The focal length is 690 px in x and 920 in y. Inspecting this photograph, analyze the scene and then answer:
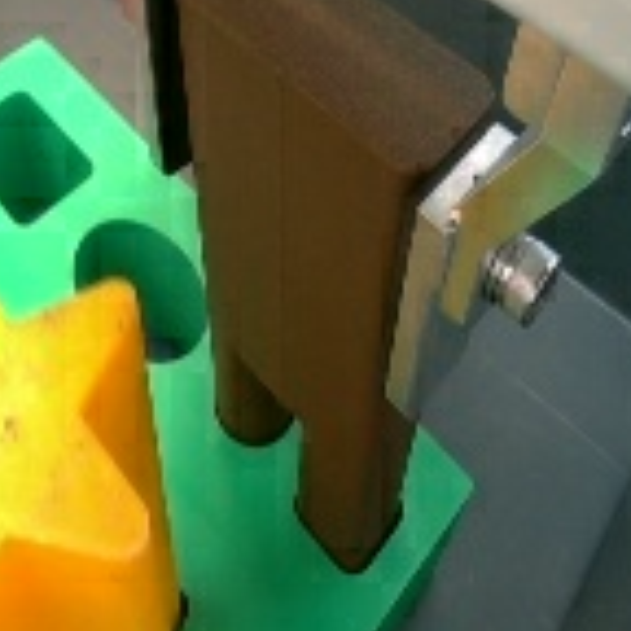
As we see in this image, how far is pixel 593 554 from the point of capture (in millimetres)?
261

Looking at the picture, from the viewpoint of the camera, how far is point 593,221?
30.8cm

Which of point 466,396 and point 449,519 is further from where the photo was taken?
point 466,396

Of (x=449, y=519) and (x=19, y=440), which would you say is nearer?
(x=19, y=440)

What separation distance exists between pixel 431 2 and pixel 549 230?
0.094 m

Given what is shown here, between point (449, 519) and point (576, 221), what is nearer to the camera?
point (449, 519)

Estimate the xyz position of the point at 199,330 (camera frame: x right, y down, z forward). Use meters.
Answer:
(-0.045, 0.005, 0.261)

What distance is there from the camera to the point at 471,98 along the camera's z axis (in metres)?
0.118

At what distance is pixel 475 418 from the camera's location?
0.932 feet

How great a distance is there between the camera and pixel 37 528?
0.288ft

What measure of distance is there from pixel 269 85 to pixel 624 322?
0.242 metres

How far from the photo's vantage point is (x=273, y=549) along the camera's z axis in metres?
0.196

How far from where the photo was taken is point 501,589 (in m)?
0.250

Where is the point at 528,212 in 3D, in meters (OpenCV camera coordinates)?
(0.032, -0.011, 0.106)

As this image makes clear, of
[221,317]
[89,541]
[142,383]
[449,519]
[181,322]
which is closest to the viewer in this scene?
[89,541]

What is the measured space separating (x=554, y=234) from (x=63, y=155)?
21.8cm

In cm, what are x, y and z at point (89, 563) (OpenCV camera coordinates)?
(-3.0, 2.5, 8.9)

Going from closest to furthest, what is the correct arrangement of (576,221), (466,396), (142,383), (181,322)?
(142,383), (181,322), (466,396), (576,221)

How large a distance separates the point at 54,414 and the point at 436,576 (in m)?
0.185

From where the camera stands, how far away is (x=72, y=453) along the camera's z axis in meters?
0.093

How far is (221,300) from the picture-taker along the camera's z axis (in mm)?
177

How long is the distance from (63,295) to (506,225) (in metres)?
0.169

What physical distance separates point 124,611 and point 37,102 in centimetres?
22.0
